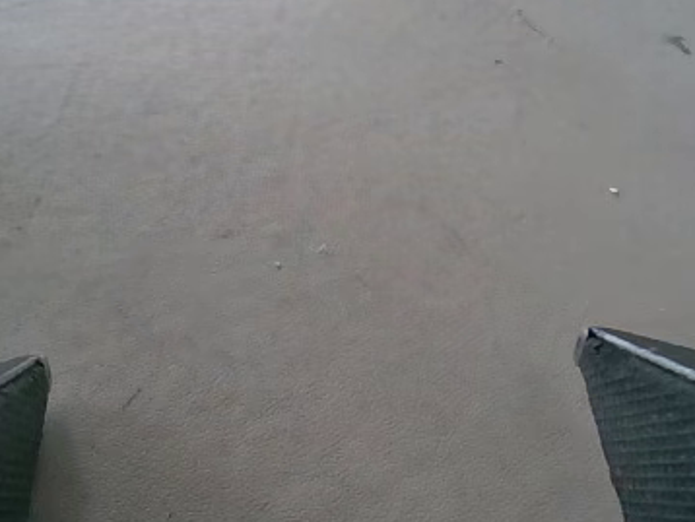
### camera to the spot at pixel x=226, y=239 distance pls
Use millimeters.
133mm

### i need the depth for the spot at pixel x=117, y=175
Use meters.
0.140m

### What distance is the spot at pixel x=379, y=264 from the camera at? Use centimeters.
13.6cm

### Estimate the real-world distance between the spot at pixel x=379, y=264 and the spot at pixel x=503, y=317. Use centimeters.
2.3cm

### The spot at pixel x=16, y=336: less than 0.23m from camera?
Yes

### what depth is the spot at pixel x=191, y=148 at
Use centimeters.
14.9cm

